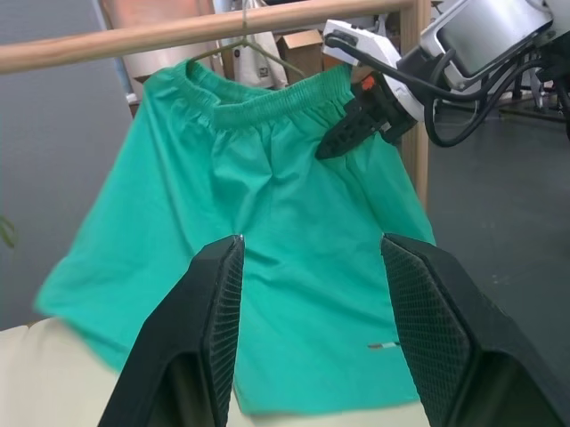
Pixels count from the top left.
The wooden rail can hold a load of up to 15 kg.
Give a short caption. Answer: A robot arm grips a green garment by its waistband near a wooden rail.
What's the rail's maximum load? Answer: 15 kg
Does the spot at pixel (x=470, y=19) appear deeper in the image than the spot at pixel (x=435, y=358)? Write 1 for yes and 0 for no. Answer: 1
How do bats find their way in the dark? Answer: Many bats use echolocation, making calls and listening for the echoes.
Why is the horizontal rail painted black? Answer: It isn't; it's light wood-coloured.
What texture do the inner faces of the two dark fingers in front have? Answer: Ridged, with parallel grooves
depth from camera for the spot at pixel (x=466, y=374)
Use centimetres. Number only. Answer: 6.1
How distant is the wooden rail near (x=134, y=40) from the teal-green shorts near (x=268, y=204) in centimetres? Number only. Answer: 23.4
